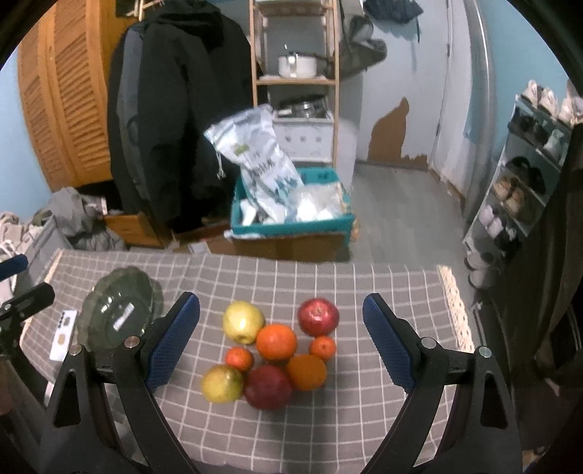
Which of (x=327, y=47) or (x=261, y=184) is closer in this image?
(x=261, y=184)

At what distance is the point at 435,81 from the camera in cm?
105.4

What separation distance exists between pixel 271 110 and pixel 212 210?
1.893 ft

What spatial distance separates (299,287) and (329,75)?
0.807m

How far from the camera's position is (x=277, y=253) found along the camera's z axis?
67.7 cm

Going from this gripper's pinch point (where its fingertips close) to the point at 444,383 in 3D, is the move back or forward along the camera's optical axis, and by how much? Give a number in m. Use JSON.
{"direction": "back", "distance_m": 0.083}

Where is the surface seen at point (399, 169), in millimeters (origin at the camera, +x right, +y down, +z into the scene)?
(945, -533, 1569)

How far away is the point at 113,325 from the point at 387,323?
1.773 ft

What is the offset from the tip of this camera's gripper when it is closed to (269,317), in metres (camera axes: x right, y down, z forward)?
(-0.025, 0.115, 0.273)

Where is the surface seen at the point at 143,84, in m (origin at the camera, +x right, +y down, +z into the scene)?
(-0.400, -0.437, 0.447)

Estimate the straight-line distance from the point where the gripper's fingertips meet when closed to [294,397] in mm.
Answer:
273

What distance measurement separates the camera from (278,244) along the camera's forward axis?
0.653 m

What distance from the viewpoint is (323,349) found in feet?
1.053

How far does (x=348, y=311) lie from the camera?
400mm

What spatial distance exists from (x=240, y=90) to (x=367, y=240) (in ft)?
2.821

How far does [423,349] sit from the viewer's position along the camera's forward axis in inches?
2.53

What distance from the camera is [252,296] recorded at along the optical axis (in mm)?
430

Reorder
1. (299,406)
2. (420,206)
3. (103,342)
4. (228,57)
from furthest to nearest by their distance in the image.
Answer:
(420,206), (228,57), (103,342), (299,406)

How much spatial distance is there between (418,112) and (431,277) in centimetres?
149.4

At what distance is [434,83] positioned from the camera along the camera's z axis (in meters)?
1.069

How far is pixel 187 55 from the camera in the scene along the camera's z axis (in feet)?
1.507

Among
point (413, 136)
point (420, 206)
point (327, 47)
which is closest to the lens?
point (327, 47)

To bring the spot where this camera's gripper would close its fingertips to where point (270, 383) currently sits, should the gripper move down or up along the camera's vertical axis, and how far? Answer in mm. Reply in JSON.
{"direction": "down", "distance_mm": 162}

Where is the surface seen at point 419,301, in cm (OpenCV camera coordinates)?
(28.3, 13.5, 38.5)

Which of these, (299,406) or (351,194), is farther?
(351,194)

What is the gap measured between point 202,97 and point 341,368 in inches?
29.19
